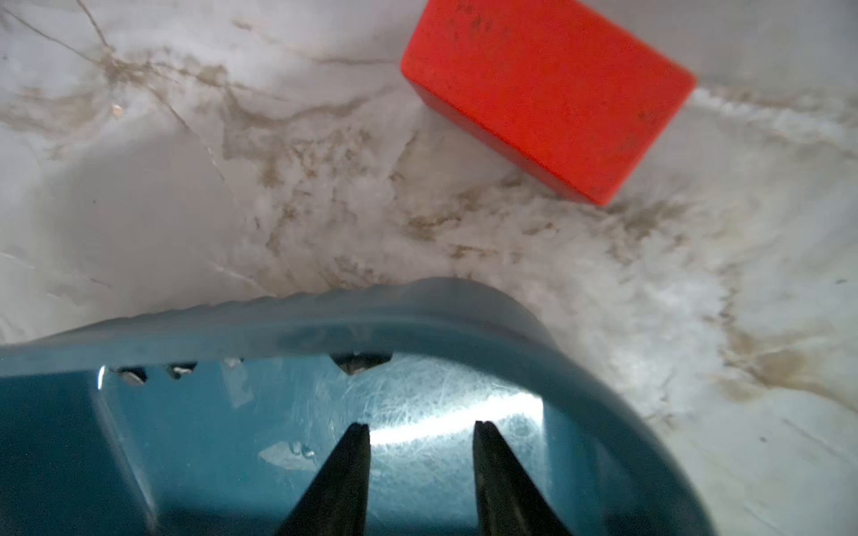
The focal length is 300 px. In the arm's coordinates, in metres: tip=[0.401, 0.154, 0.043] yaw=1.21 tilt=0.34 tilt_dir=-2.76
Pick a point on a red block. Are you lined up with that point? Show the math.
Red block: pixel (548, 92)
Where the gripper would land: (438, 392)
Error right in the image ≈ 0.028 m
Error up in the image ≈ 0.090 m
Image right, in the arm's axes = (cos(yaw), sin(yaw)) = (cos(1.21), sin(1.21)) = (0.353, 0.936)
Image up, in the arm's axes = (-sin(yaw), cos(yaw)) = (-0.936, 0.353)
Move = error right × image right + error up × image up = 0.028 × (0.353, 0.936) + 0.090 × (-0.936, 0.353) = (-0.074, 0.058) m
New position = tip + move = (0.401, 0.154) + (-0.074, 0.058) = (0.327, 0.212) m
Length of the move = √((-0.074)² + 0.058²) = 0.094 m
Lined up (within 0.02 m)? 0.094 ≥ 0.02, so no
